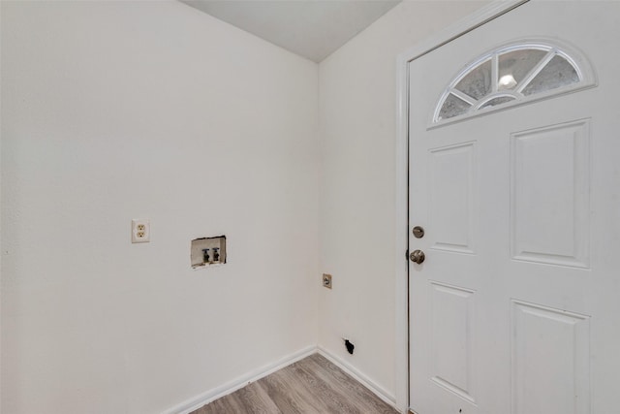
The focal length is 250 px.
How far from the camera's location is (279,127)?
71.3 inches

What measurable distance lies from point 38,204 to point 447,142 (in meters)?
1.86

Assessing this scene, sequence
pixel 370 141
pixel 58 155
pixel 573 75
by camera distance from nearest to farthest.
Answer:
pixel 573 75 < pixel 58 155 < pixel 370 141

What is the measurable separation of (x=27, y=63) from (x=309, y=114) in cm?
151

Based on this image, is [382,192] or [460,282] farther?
[382,192]

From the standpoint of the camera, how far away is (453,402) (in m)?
1.20

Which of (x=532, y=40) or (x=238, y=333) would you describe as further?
(x=238, y=333)

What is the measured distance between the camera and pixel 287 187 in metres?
1.86

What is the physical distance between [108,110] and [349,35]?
1.49 metres

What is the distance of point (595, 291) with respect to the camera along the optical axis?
84cm

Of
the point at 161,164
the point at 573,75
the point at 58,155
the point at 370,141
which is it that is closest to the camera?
the point at 573,75

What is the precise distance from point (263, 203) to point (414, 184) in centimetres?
97

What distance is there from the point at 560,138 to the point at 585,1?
1.51ft

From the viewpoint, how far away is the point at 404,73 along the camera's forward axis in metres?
1.39

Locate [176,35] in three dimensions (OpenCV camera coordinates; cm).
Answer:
(-74, -96, 140)

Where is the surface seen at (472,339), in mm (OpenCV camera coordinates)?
(740, 605, 1142)

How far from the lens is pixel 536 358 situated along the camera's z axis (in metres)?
0.97

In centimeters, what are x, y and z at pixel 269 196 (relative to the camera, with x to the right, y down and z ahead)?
(-28, -8, 177)

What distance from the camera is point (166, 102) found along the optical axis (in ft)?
4.48

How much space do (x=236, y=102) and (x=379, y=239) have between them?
1.26m

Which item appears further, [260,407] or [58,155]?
[260,407]

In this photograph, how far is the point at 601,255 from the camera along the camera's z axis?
83 cm

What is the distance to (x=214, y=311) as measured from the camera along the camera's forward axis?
153 centimetres
